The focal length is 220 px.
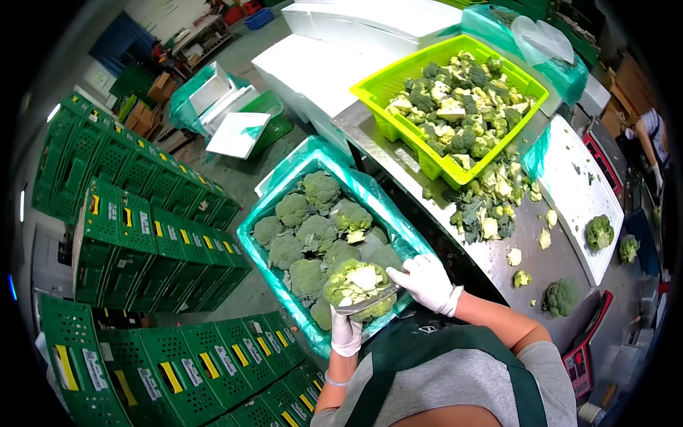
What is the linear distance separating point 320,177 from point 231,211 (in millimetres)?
1320

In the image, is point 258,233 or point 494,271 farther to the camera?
point 258,233

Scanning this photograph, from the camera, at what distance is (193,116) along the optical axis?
151.9 centimetres

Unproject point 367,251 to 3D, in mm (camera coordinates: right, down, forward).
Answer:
(79, 102, 689)

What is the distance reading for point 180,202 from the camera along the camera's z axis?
1220mm

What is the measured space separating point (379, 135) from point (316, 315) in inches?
23.90

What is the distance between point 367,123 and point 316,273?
0.519m

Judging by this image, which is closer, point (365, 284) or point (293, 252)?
point (365, 284)

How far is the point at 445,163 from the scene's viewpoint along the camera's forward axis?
42.6cm

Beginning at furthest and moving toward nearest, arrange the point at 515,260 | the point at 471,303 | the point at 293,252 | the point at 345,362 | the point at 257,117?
the point at 257,117
the point at 293,252
the point at 515,260
the point at 345,362
the point at 471,303

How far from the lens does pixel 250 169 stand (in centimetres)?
192.3

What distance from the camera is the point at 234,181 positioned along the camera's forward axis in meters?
1.847

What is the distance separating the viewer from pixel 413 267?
14.11 inches

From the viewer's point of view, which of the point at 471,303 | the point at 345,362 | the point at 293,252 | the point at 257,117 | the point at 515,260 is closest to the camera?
the point at 471,303

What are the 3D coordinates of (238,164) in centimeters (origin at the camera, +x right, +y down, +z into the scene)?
(-101.6, -53.1, 192.8)

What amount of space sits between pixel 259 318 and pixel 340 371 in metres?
1.044

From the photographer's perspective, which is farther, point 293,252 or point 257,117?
point 257,117

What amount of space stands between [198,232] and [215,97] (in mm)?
1215

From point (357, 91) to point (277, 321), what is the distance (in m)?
1.433

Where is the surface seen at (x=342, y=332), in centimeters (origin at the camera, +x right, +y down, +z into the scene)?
(0.0, 20.7, 36.3)

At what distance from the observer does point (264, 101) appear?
1.935 meters

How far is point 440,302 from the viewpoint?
33.5cm

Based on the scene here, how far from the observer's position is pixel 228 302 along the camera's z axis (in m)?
1.595
